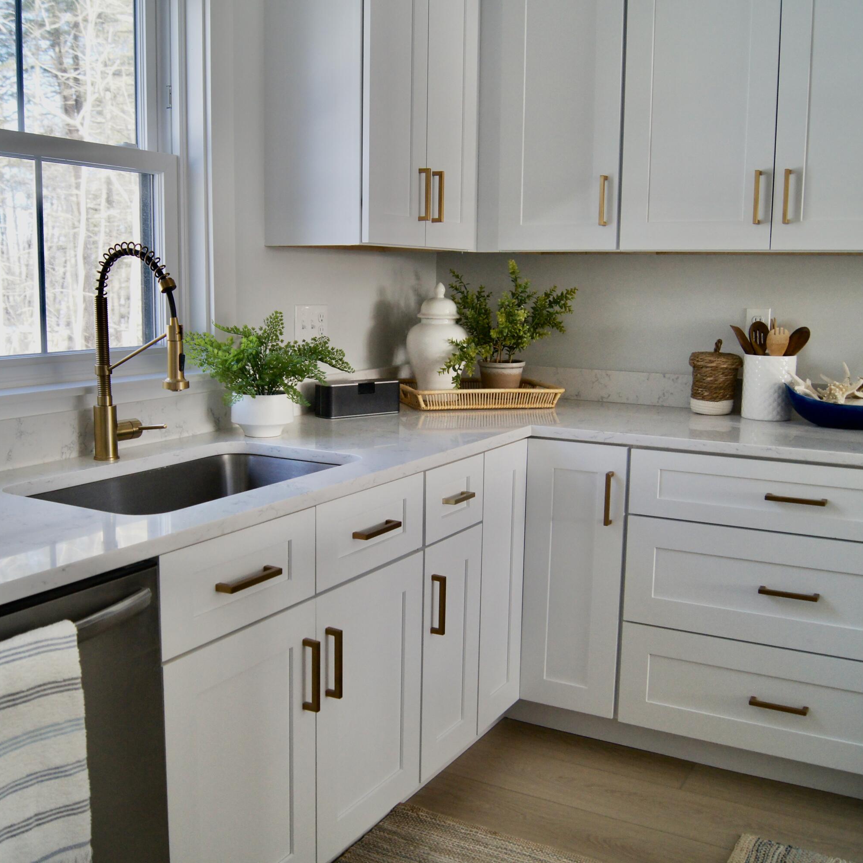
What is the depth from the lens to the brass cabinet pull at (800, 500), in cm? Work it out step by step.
Edges: (764, 496), (827, 503)
Physical span parallel to the image plane ~ 15.4 cm
Span in the image = sqrt((827 - 764)**2 + (503 - 496)**2) = 63 px
Focal length ~ 970 px
Distance = focal length * physical span / span in the image = 970 * 15.4 / 63 = 237.1 cm
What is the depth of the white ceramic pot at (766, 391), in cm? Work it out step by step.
Edges: (769, 355), (769, 421)
Physical span parallel to the image plane ~ 19.3 cm
Span in the image = 421 - 355 = 66 px
Distance = focal length * physical span / span in the image = 970 * 19.3 / 66 = 283.7 cm
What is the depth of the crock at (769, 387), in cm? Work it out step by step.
Edges: (769, 355), (769, 420)
Physical span parallel to the image plane ~ 19.3 cm
Span in the image = 420 - 355 = 65 px
Distance = focal length * physical span / span in the image = 970 * 19.3 / 65 = 288.0 cm
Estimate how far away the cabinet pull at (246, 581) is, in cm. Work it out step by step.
Edges: (216, 591), (281, 568)
Physical span parallel to the image plane ~ 11.7 cm
Span in the image = sqrt((281 - 216)**2 + (591 - 568)**2) = 69 px
Distance = focal length * physical span / span in the image = 970 * 11.7 / 69 = 164.5 cm
